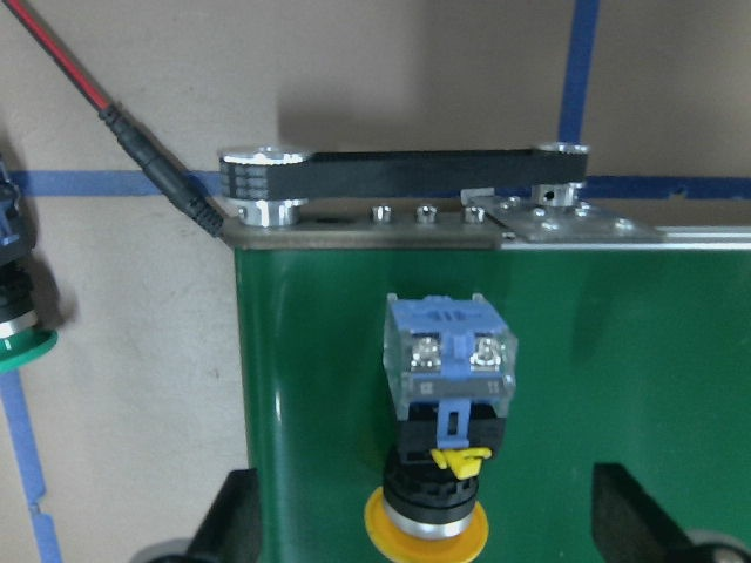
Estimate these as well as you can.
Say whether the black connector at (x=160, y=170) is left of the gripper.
yes

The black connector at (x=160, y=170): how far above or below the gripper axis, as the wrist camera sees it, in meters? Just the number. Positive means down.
-0.095

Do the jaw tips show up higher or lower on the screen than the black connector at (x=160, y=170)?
lower

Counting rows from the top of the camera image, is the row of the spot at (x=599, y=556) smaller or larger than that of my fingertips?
larger

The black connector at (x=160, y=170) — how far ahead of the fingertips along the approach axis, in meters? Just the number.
0.058

